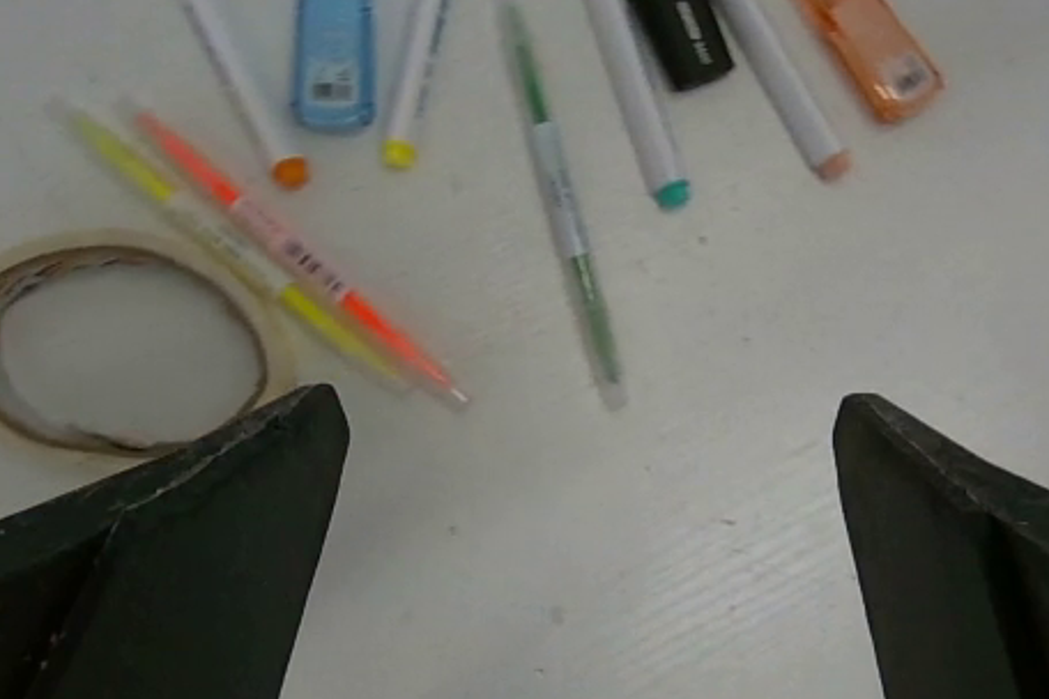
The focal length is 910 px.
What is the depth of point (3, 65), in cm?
30.2
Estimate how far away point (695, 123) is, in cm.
33.0
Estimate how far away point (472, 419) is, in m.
0.308
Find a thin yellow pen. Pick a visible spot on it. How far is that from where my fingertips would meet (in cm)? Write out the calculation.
Where the fingertips would meet: pixel (585, 411), depth ≈ 14.9 cm
Thin yellow pen: pixel (224, 242), depth ≈ 29.7 cm
Ahead = object depth - fingertip depth = 29.7 - 14.9 = 14.8 cm
Right of the fingertips ≈ -12.5 cm
Down from the fingertips ≈ -3.9 cm
Total distance = sqrt(ahead^2 + right^2 + down^2) = sqrt(14.8^2 + (-12.5)^2 + (-3.9)^2) = 19.8 cm
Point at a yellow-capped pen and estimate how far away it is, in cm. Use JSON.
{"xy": [422, 35], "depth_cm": 31.1}
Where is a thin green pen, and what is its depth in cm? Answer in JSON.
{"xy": [571, 237], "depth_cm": 31.2}
